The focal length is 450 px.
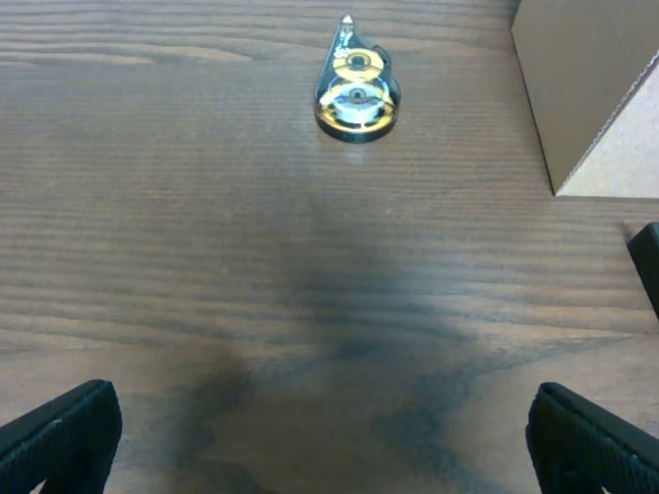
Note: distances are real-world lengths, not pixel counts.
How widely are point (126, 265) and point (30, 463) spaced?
14.8 cm

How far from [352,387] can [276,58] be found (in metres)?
0.204

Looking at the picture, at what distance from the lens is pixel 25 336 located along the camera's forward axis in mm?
189

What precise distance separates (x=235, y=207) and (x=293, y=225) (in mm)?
31

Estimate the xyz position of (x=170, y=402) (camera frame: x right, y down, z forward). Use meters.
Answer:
(-0.063, 0.062, 0.176)

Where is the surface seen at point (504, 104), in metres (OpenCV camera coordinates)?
(0.100, -0.081, 0.256)

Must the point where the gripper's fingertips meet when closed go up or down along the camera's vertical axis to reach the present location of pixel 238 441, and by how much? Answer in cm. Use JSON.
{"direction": "down", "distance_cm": 4.0}

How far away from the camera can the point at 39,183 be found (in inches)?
9.02

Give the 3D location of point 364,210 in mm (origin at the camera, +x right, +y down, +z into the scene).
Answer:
(17, -18, 220)

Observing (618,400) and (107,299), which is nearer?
(618,400)

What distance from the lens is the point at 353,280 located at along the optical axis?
0.664ft

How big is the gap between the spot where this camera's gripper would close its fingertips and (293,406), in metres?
0.086

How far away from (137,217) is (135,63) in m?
0.118

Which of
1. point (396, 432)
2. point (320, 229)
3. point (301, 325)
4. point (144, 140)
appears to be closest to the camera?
point (396, 432)

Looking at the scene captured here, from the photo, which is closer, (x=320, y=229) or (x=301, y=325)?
(x=301, y=325)

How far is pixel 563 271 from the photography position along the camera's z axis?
8.06 inches

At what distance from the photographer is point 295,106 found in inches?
10.08

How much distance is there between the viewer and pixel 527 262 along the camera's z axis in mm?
207

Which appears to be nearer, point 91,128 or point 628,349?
point 628,349

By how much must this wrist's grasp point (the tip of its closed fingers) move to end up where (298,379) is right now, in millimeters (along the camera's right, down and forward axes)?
(-10, 20, 85)

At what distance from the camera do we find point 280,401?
17.6cm

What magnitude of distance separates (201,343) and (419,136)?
0.155 metres

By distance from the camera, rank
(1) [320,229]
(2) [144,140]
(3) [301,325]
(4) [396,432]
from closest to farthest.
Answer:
1. (4) [396,432]
2. (3) [301,325]
3. (1) [320,229]
4. (2) [144,140]

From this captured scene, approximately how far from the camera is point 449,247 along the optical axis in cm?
21.0

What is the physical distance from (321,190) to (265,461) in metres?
0.127

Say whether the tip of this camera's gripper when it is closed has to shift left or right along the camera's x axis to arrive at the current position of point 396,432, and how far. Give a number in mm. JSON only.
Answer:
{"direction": "right", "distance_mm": 28}

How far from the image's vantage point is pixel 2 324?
19.1 centimetres
